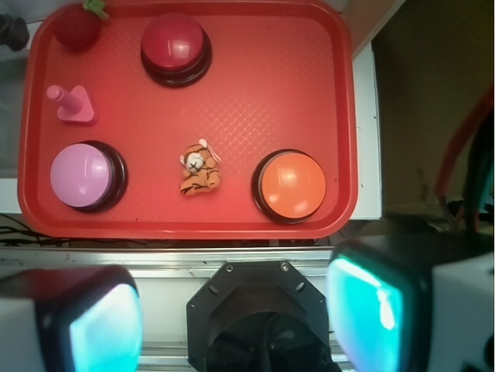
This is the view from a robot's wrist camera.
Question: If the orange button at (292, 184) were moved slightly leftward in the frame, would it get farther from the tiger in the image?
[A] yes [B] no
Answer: B

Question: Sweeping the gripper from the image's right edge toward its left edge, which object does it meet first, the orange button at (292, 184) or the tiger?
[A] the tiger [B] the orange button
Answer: B

